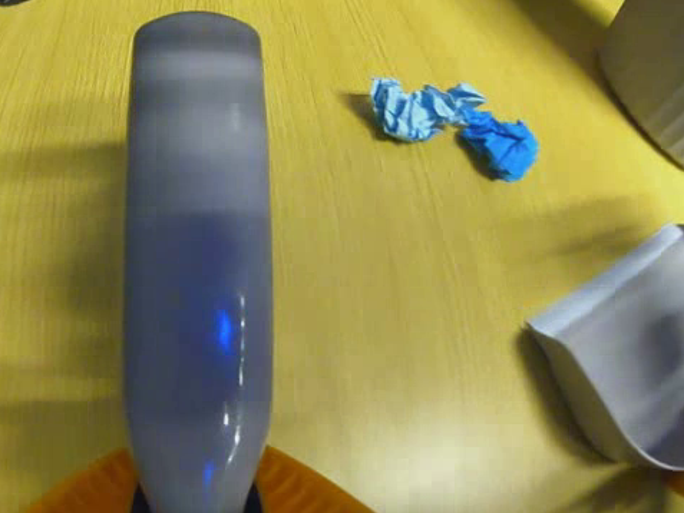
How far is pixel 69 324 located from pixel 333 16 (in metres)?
0.31

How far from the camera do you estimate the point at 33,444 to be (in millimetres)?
149

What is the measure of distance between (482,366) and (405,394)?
4.7cm

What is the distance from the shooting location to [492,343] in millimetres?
232

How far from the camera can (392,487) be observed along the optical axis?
0.621ft

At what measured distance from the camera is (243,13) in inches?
11.53

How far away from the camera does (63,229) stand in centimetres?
19.1

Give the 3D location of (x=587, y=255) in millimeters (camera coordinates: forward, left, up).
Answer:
(275, -166, -1)

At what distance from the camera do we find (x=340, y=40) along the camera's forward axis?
299mm

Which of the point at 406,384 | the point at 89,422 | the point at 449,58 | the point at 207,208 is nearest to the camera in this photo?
the point at 207,208

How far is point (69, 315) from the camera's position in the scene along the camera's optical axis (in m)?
0.18

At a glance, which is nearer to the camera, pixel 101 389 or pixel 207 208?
pixel 207 208

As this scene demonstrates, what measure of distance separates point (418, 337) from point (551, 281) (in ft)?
0.33

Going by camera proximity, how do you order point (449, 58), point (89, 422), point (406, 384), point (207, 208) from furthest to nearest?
point (449, 58), point (406, 384), point (89, 422), point (207, 208)

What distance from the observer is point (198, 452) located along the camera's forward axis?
9.1 cm

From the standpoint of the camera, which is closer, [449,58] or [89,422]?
[89,422]

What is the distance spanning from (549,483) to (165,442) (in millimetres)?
220

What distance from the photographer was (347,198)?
0.24 meters

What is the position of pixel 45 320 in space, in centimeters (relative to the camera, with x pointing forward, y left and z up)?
(17.2, 13.0, -3.5)

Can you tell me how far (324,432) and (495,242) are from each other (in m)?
0.15

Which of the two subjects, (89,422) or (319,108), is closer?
(89,422)

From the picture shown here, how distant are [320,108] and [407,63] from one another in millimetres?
91

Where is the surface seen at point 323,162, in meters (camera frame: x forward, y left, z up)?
(0.250, 0.009, 0.059)
